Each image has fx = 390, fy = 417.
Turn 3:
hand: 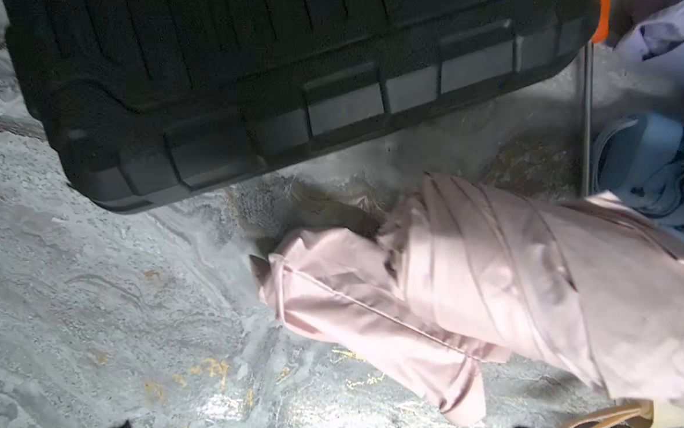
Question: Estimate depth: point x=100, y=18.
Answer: ~0.171 m

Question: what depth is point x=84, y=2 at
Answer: ~0.170 m

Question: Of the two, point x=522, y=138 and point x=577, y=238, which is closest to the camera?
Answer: point x=577, y=238

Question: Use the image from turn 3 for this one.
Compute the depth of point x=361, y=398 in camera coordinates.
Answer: ~0.264 m

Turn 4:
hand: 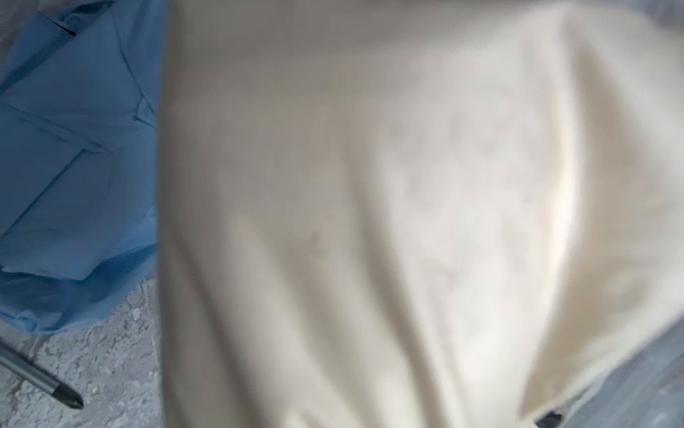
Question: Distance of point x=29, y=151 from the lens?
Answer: ~0.147 m

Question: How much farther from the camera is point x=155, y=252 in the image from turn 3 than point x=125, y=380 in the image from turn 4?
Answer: 0.054 m

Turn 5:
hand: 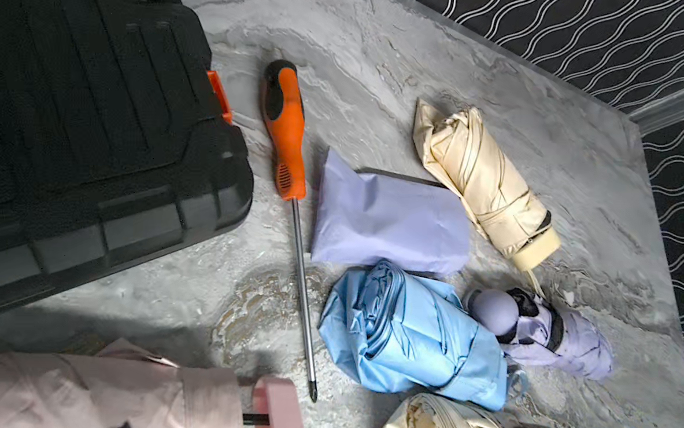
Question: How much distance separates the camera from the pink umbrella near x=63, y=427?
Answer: ~0.163 m

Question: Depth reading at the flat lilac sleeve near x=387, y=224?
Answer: ~0.343 m

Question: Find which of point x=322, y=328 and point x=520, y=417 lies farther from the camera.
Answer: point x=520, y=417

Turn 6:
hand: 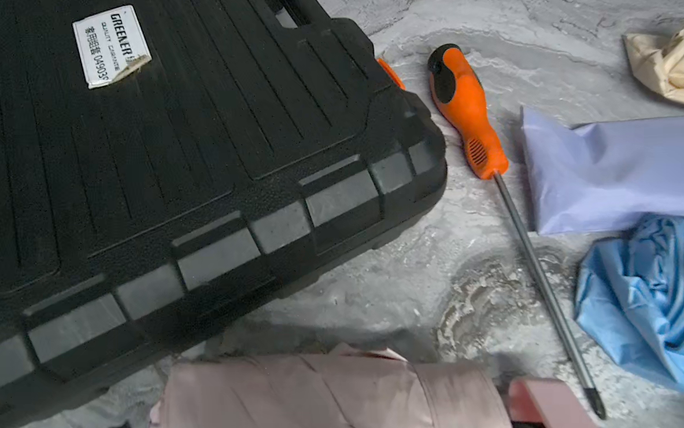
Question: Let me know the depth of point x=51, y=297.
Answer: ~0.159 m

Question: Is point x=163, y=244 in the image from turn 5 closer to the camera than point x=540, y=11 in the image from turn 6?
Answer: yes

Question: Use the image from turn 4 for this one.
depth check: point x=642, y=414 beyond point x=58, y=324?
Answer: yes

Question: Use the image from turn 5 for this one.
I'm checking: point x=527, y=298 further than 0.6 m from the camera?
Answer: no

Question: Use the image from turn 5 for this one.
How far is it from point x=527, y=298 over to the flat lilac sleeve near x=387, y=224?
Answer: ~0.178 m

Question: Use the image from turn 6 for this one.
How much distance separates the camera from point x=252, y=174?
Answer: ~0.191 m

